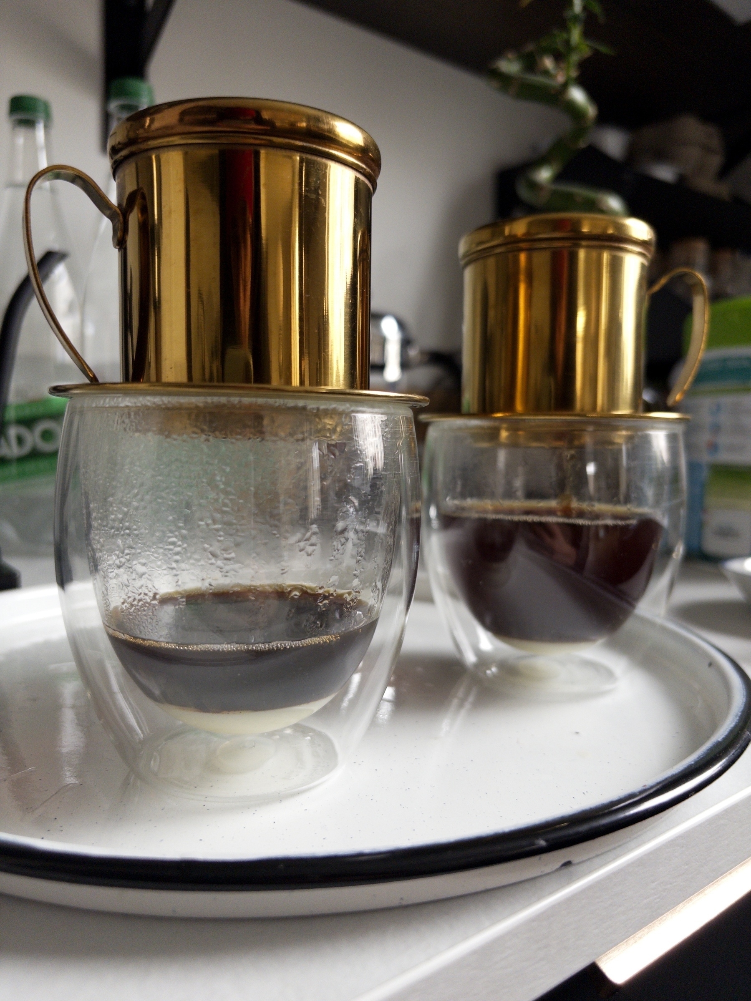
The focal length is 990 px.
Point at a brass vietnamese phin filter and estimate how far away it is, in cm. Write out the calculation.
Pixel: (238, 244)
Endpoints: (126, 121), (364, 388)
Size in the image = sqrt((364 - 126)^2 + (388 - 121)^2) = 358 px
True size ≈ 8.5 cm
Depth = focal length * true size / size in the image = 990 * 8.5 / 358 = 23.5 cm
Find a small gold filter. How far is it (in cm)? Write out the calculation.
Pixel: (562, 315)
Endpoints: (464, 328), (706, 299)
Size in the image = sqrt((706 - 464)^2 + (328 - 299)^2) = 244 px
True size ≈ 7.6 cm
Depth = focal length * true size / size in the image = 990 * 7.6 / 244 = 30.8 cm
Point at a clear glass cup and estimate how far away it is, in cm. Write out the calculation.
Pixel: (235, 574)
Endpoints: (235, 388), (235, 799)
Size in the image = 799 - 388 = 411 px
True size ≈ 10.2 cm
Depth = focal length * true size / size in the image = 990 * 10.2 / 411 = 24.6 cm
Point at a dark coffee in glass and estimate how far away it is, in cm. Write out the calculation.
Pixel: (550, 568)
Endpoints: (446, 562), (650, 574)
Size in the image = sqrt((650 - 446)^2 + (574 - 562)^2) = 204 px
True size ≈ 6.4 cm
Depth = focal length * true size / size in the image = 990 * 6.4 / 204 = 31.1 cm
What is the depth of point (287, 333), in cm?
23.4
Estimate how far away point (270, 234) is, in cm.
23.2
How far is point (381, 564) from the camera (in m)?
0.26
